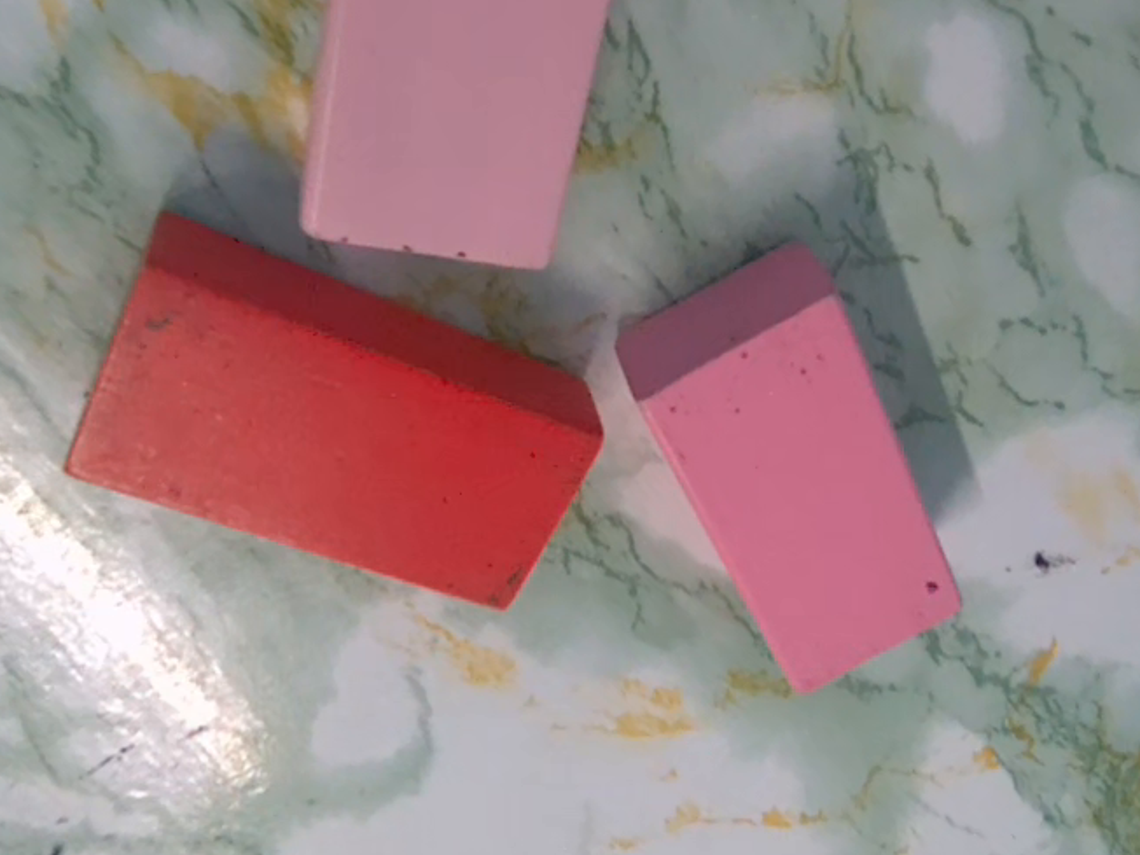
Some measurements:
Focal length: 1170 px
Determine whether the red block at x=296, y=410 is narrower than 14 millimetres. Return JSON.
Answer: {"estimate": false}
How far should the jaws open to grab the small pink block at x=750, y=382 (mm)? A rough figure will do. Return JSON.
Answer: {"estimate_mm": 27}
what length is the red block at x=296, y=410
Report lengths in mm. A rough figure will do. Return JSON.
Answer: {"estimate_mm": 59}
